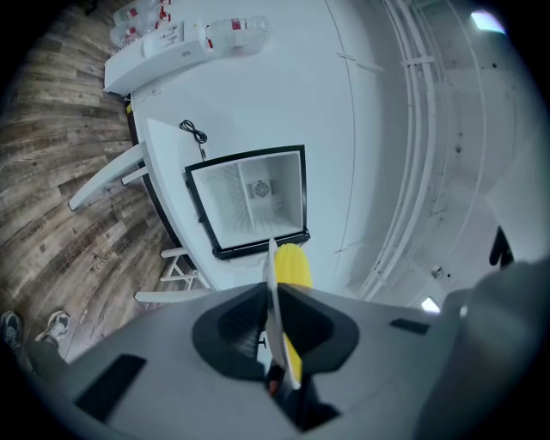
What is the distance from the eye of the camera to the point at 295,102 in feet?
2.561

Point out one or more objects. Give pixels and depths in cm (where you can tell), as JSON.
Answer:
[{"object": "plate", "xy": [272, 292], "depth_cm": 10.4}, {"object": "corn", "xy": [294, 265]}]

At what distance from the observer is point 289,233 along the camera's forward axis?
644 mm

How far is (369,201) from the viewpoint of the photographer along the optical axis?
154.2 cm

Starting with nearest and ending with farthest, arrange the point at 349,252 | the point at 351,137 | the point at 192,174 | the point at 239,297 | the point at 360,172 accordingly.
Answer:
the point at 239,297 < the point at 192,174 < the point at 351,137 < the point at 360,172 < the point at 349,252

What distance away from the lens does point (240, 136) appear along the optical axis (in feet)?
2.245

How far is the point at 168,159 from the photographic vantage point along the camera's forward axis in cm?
33.6

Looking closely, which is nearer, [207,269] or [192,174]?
[192,174]

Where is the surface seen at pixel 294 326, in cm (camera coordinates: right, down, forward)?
(1.5, 8.2, 8.2)

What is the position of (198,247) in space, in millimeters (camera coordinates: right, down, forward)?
(-296, 108, 456)

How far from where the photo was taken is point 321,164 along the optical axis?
47.35 inches

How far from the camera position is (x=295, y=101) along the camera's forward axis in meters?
0.777

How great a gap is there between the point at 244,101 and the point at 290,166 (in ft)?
1.637

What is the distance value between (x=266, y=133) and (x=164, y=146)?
1.928 ft

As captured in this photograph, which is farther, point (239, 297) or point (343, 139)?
point (343, 139)

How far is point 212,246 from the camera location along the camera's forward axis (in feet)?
1.963

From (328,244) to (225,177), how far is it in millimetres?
1645

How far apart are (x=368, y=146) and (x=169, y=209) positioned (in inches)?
71.40
